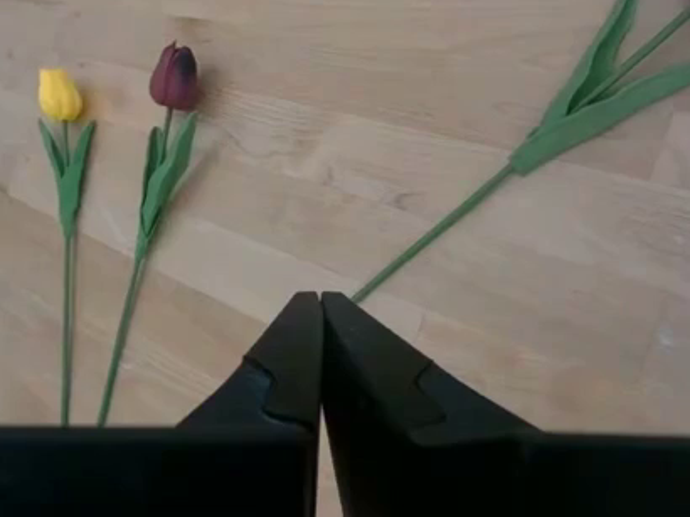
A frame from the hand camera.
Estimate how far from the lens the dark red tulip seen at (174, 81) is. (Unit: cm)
Estimated at 37.7 cm.

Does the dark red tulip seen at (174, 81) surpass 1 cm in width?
Yes

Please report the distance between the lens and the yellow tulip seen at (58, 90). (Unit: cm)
The yellow tulip seen at (58, 90) sits about 44.6 cm away.

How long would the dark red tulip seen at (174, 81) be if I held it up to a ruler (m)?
Best guess, 0.043 m.

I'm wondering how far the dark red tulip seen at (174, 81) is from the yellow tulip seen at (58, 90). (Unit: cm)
About 12.9 cm.

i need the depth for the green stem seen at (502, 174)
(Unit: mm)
The green stem seen at (502, 174) sits about 288 mm away.

